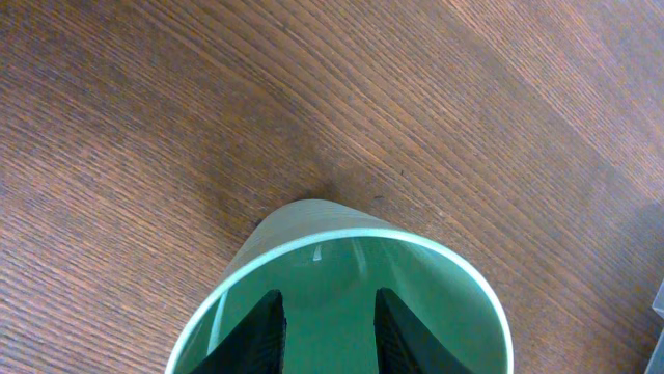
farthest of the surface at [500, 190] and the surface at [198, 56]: The surface at [500, 190]
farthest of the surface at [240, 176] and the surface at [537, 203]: The surface at [537, 203]
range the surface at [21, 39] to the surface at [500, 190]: 0.236 m
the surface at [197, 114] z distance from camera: 0.146 m
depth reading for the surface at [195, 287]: 0.145 m
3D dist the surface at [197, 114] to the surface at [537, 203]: 0.201 m
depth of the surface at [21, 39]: 0.126 m
